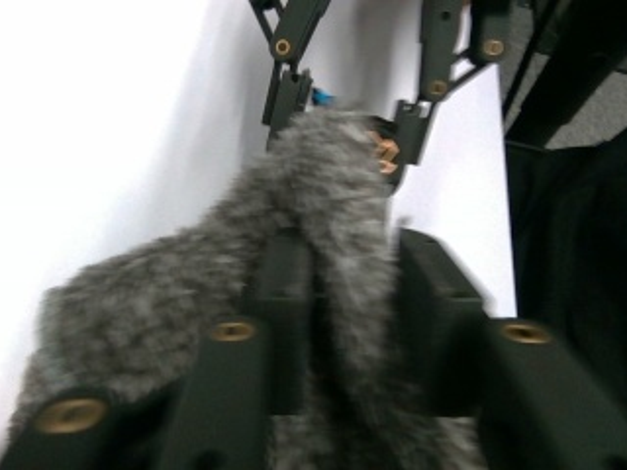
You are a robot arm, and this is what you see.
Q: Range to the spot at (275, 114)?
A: 160 mm
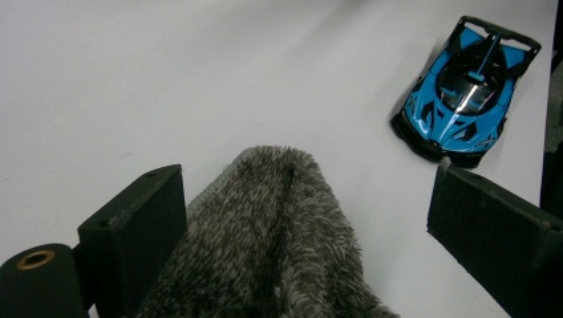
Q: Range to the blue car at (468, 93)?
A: 210 mm
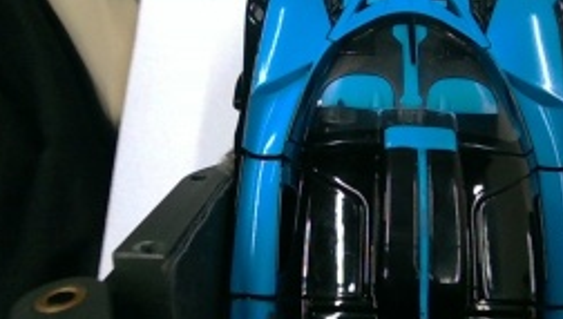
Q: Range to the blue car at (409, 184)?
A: 68 mm
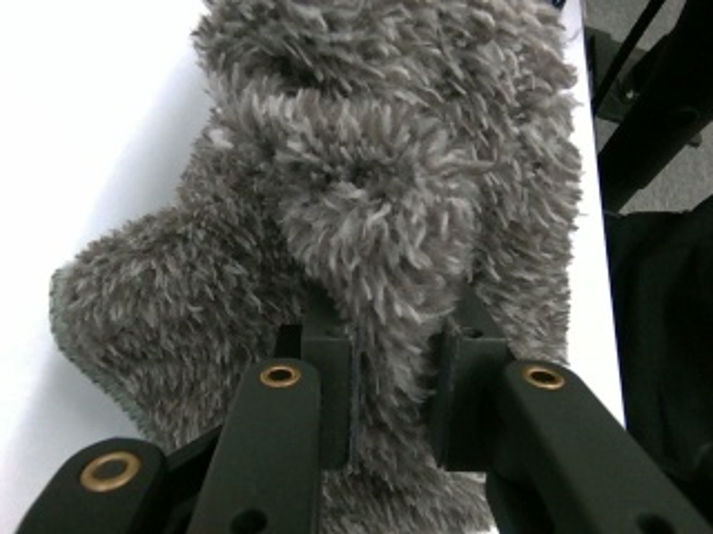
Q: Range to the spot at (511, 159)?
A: 92 mm
